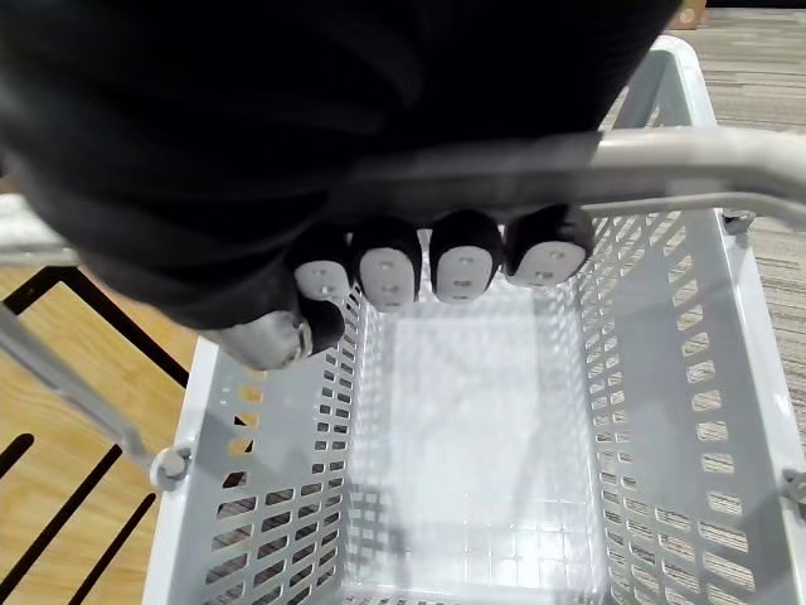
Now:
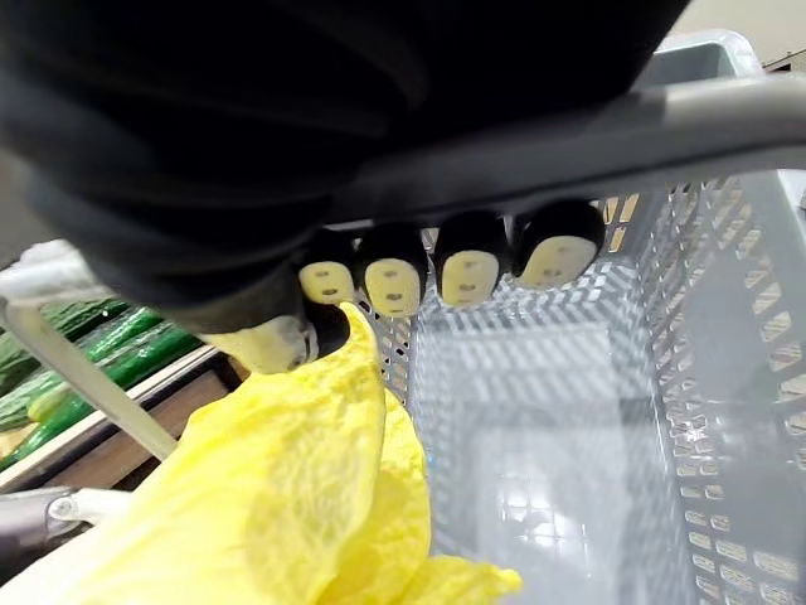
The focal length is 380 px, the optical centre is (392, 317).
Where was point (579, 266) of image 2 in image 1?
on the gripper
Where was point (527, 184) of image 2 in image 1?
on the gripper
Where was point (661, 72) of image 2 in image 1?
out of view
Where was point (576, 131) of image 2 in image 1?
moved
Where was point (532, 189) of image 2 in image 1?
on the gripper
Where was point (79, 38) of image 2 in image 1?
on the gripper
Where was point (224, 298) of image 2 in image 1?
on the gripper
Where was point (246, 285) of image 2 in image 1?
on the gripper
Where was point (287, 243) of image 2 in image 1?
on the gripper
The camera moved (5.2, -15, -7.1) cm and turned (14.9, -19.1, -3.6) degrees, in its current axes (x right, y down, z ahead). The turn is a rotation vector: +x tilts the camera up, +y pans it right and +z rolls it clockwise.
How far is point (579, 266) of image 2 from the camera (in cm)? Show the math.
Same point in image 1: it moves with the camera, so can't triangulate
Depth ≈ 8.4 cm
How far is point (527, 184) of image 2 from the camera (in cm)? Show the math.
Same point in image 1: it moves with the camera, so can't triangulate
Depth ≈ 7.2 cm
